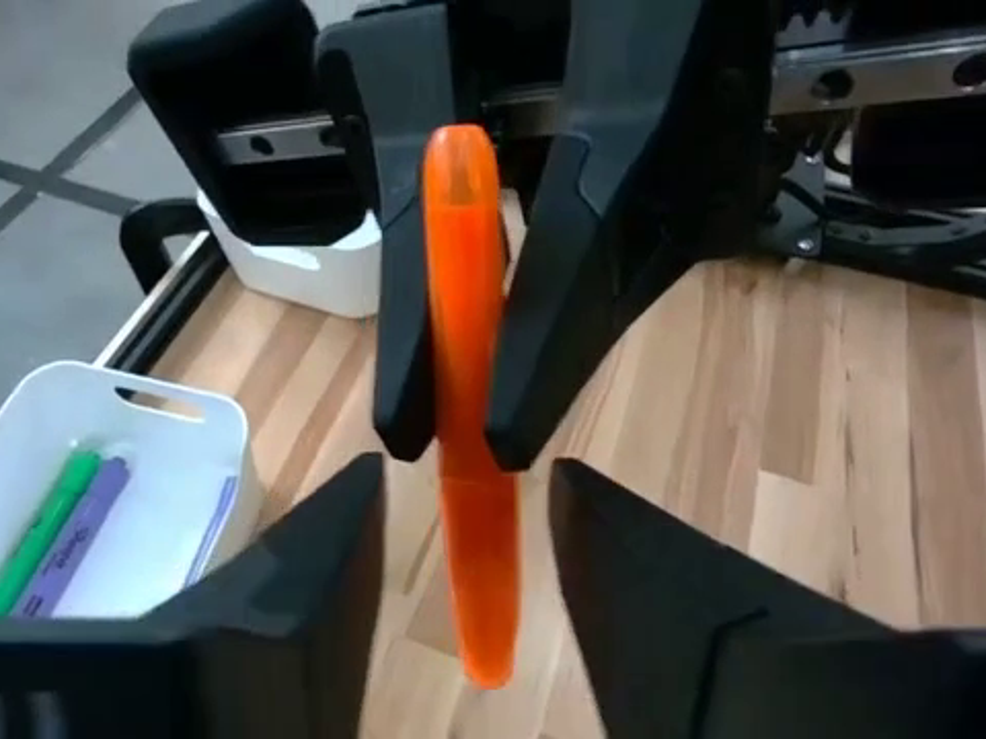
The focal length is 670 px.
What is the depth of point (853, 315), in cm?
48.9
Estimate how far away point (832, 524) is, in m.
0.397
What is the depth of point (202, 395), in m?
0.365
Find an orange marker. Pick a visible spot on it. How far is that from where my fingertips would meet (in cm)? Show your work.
Where the fingertips would meet: at (481, 491), depth ≈ 11.0 cm
Orange marker: at (465, 391), depth ≈ 9.5 cm
Ahead = object depth - fingertip depth = 9.5 - 11.0 = -1.5 cm
Right of the fingertips ≈ -0.4 cm
Down from the fingertips ≈ -1.7 cm
Straight-line distance = √(ahead² + right² + down²) = √((-1.5)² + (-0.4)² + (-1.7)²) = 2.3 cm
